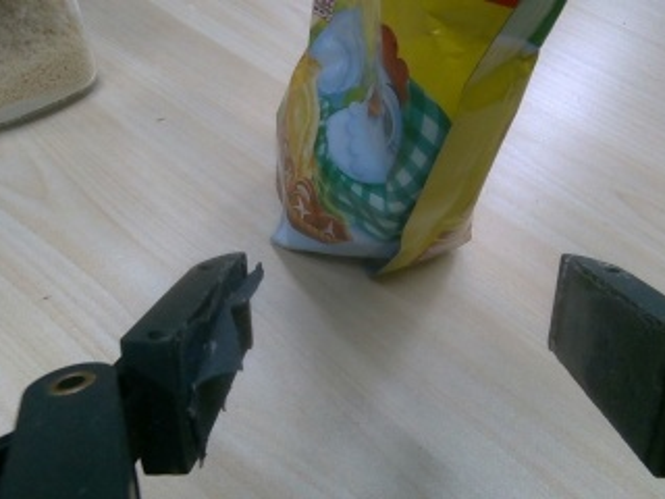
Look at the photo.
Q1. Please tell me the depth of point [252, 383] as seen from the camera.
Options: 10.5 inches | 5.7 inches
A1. 5.7 inches

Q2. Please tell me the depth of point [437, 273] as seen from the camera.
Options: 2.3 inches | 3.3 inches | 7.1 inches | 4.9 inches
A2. 7.1 inches

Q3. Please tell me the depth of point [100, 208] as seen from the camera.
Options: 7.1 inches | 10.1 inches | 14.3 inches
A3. 7.1 inches

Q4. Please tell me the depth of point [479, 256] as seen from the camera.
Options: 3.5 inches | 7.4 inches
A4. 7.4 inches

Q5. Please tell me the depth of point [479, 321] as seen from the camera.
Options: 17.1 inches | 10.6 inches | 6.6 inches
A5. 6.6 inches

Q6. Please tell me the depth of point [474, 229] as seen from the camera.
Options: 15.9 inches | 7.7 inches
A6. 7.7 inches

